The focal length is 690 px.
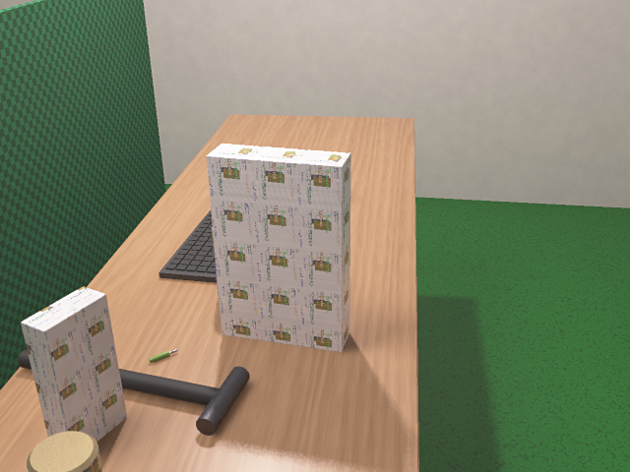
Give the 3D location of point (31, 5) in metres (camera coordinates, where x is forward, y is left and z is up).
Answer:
(1.433, 0.587, 0.477)

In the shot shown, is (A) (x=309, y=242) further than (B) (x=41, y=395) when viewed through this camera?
Yes

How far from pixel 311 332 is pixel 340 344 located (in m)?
0.045

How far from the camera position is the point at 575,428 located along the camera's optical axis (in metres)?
1.996

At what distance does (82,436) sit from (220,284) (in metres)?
0.367

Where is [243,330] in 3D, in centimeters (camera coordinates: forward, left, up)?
(104.3, 10.7, -14.3)

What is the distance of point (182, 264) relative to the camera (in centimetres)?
123.2

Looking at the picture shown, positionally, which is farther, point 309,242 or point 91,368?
point 309,242

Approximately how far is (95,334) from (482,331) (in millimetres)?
1854

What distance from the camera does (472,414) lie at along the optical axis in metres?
2.056

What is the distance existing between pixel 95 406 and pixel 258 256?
293 millimetres

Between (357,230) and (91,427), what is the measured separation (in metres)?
0.695

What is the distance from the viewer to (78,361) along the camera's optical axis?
795 mm

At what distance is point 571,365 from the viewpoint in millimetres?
2263

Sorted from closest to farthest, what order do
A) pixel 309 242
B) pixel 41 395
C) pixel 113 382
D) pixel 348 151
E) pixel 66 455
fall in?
pixel 66 455
pixel 41 395
pixel 113 382
pixel 309 242
pixel 348 151

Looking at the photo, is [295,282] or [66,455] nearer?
[66,455]

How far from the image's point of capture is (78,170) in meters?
1.673

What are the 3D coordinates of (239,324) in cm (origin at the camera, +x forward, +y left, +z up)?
(104.1, 11.3, -13.4)

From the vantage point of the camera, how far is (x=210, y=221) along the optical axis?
4.566 feet

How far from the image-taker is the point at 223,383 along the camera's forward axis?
2.991 feet

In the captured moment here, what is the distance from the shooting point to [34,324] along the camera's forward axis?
2.479 ft

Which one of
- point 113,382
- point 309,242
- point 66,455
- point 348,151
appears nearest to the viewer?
point 66,455

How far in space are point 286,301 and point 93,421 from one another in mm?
308
